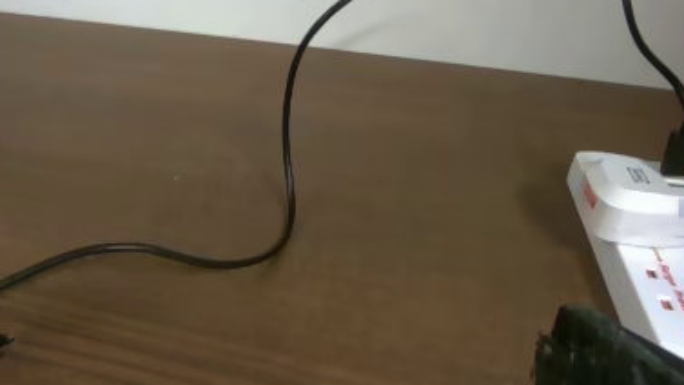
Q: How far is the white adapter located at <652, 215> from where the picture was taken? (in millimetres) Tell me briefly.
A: Roughly 323mm.
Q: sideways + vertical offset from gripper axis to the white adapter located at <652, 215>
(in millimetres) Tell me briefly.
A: Shift 210mm right and 115mm down.
